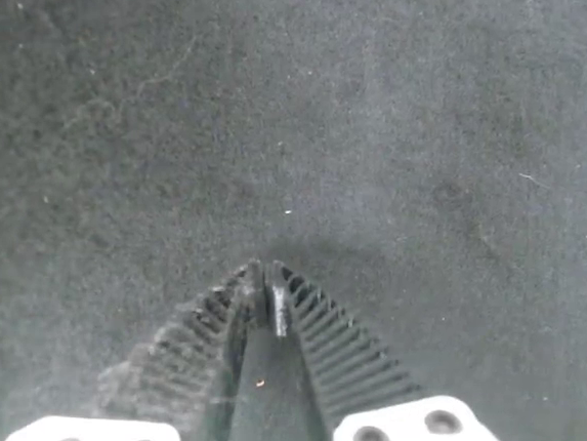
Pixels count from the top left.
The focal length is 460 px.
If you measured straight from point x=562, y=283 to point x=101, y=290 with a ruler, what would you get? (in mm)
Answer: Approx. 153 mm.
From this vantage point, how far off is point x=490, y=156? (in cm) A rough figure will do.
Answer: Approx. 16 cm.
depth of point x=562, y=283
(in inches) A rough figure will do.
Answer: Approx. 6 in.
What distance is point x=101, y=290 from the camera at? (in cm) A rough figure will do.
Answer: Approx. 14 cm.
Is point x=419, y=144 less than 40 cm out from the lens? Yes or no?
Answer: Yes.
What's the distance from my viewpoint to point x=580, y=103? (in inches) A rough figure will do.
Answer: Approx. 7 in.
